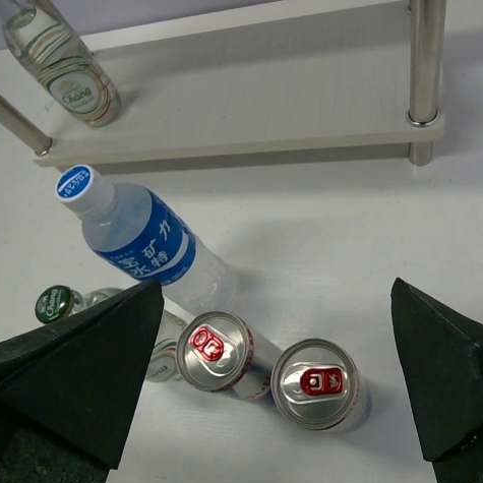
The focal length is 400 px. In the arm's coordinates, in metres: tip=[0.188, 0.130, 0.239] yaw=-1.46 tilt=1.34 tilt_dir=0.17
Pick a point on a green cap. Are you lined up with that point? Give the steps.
Green cap: at (53, 305)
Spot straight below the gripper: (328, 349)
Offset right in the picture ≈ -0.176 m
Offset up in the picture ≈ 0.029 m
Picture right, in the arm's axes = (cos(yaw), sin(yaw)) = (cos(-1.46), sin(-1.46)) = (0.111, -0.994)
Picture up, in the arm's axes = (-sin(yaw), cos(yaw)) = (0.994, 0.111)
Move = offset right × picture right + offset up × picture up = -0.176 × (0.111, -0.994) + 0.029 × (0.994, 0.111) = (0.009, 0.178) m
Target = tip + move = (0.188, 0.130) + (0.009, 0.178) = (0.197, 0.308) m
Length of the move = √(0.009² + 0.178²) = 0.178 m
Lined up (within 0.02 m)? 0.178 ≥ 0.02, so no
